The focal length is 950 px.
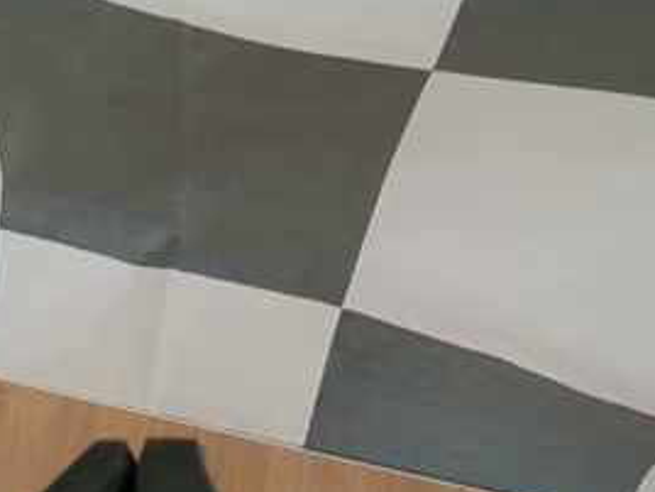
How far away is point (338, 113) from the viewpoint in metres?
0.316

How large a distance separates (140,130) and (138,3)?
67 millimetres

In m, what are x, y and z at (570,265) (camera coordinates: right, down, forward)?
(0.089, 0.007, 0.359)

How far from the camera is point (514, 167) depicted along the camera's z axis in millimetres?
326

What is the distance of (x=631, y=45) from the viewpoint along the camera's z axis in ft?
0.893

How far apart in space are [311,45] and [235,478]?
229 millimetres

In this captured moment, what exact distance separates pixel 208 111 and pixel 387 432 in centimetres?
19.4

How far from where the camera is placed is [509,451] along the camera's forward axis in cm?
44.8

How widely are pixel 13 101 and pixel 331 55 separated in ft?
0.431

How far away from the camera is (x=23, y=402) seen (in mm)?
437

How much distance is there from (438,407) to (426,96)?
182 mm

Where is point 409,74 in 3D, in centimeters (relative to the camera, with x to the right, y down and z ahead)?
(2.5, -5.3, 29.2)

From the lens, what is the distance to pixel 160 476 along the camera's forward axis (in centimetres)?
10.6

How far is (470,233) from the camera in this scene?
36.0 cm

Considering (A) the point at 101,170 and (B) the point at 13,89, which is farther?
(A) the point at 101,170

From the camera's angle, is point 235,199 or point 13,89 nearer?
point 13,89

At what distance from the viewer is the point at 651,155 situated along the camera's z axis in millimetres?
312

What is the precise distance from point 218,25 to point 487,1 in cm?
8.0

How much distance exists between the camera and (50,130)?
35.4 centimetres

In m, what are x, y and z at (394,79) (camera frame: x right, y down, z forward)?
(0.020, -0.052, 0.295)
